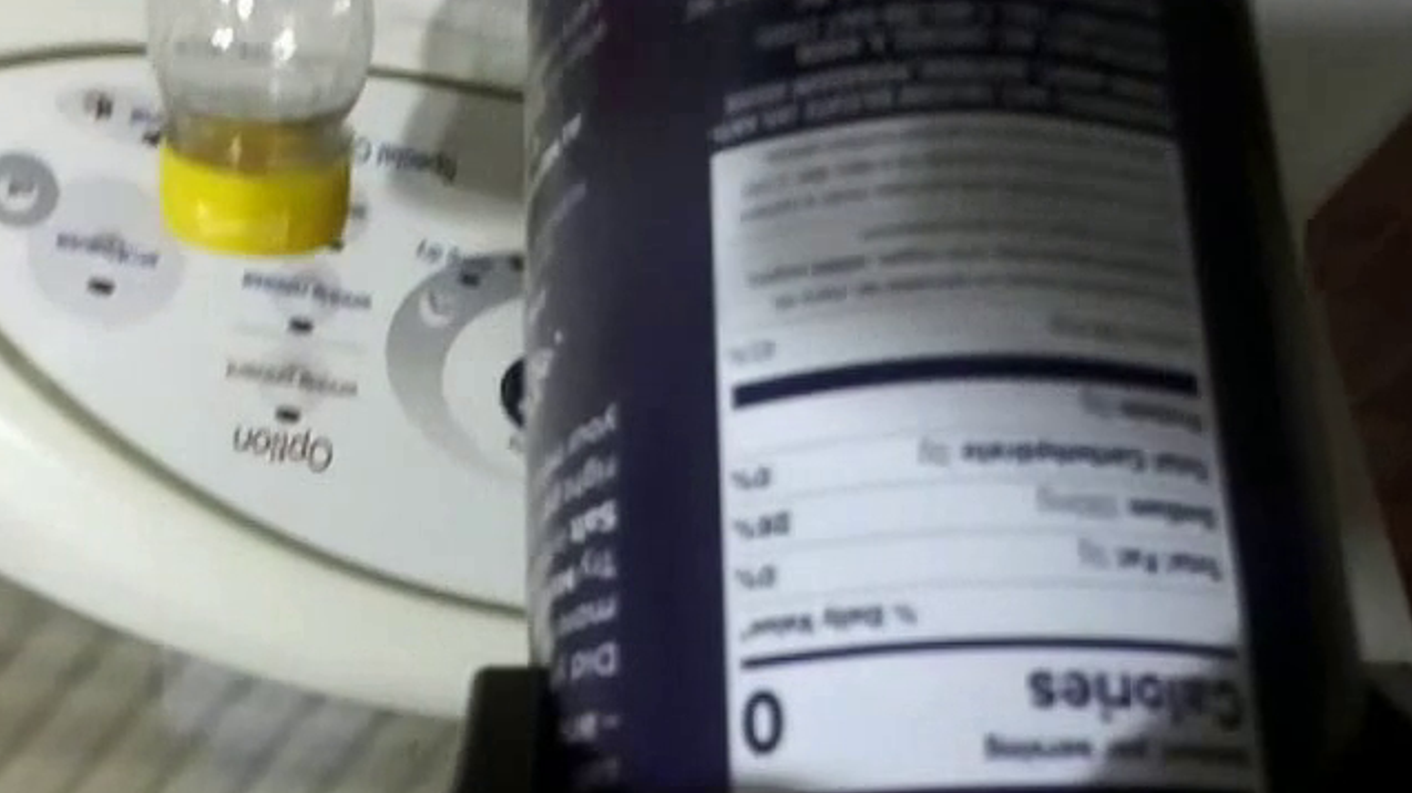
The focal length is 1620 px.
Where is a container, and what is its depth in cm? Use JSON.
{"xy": [934, 568], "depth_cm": 13.2}
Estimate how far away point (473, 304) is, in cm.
42.7
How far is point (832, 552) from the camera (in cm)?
13.4
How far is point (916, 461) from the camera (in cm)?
13.5
